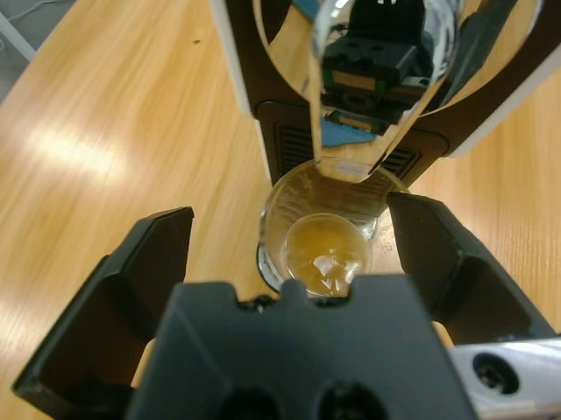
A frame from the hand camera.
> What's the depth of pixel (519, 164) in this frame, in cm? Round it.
24 centimeters from the camera.
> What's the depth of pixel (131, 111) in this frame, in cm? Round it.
26 centimeters from the camera.
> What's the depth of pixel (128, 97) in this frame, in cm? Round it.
27 centimeters from the camera.
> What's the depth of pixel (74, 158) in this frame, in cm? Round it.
25 centimeters from the camera.
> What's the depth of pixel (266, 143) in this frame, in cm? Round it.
14 centimeters from the camera.
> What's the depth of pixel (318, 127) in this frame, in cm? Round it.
7 centimeters from the camera.
